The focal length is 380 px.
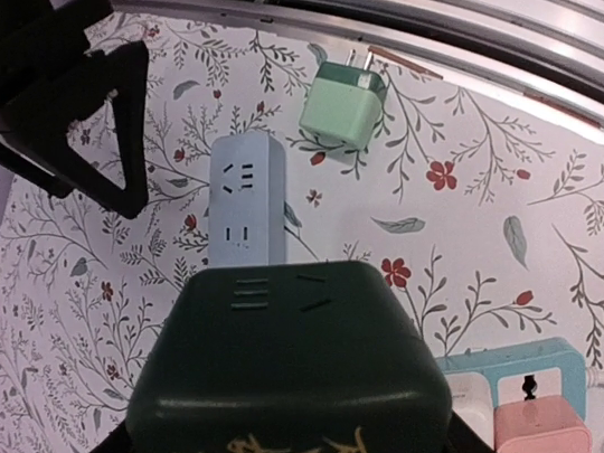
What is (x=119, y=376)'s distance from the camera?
11.84 inches

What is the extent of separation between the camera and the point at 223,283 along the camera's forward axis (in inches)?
3.61

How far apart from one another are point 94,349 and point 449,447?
0.349 m

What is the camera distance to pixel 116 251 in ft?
1.018

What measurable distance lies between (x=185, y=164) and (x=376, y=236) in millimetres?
158

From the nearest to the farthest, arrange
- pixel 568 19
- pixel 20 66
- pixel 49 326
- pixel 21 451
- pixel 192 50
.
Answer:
pixel 20 66 → pixel 568 19 → pixel 192 50 → pixel 49 326 → pixel 21 451

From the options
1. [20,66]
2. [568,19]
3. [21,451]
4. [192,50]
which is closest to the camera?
[20,66]

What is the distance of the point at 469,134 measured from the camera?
20.8 cm

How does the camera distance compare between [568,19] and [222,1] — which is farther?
[222,1]

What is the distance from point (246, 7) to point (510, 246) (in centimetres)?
28.4

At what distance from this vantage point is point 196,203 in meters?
0.279

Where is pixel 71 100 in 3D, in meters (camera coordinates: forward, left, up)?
(0.114, 0.083, 0.044)

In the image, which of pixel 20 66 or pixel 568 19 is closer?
pixel 20 66

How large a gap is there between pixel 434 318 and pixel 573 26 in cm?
20.8

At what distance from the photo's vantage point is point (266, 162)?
228 mm

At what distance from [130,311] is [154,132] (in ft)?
0.509

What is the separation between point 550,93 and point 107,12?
0.254 meters

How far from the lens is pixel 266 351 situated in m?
0.065

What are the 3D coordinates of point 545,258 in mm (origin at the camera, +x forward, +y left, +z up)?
(186, -137, -20)

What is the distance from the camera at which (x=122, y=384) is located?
298mm

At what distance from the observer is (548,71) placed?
0.666 ft

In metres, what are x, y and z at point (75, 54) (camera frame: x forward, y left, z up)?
(0.116, 0.086, 0.064)

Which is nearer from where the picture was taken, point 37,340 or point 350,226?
point 350,226
